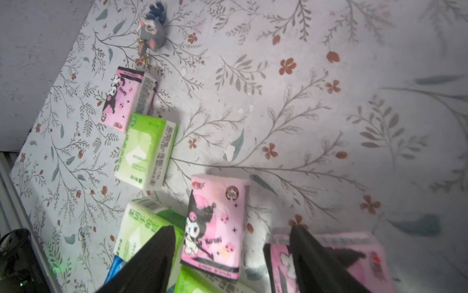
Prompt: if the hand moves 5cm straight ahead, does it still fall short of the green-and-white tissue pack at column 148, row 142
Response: Yes

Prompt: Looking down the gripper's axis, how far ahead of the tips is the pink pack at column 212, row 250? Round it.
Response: Approximately 0.02m.

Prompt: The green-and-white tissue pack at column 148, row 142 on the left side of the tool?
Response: Yes

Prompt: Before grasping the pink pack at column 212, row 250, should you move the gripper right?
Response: No

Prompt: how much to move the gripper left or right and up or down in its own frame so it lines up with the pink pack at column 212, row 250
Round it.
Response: 0.02m to the left; 0.04m down.

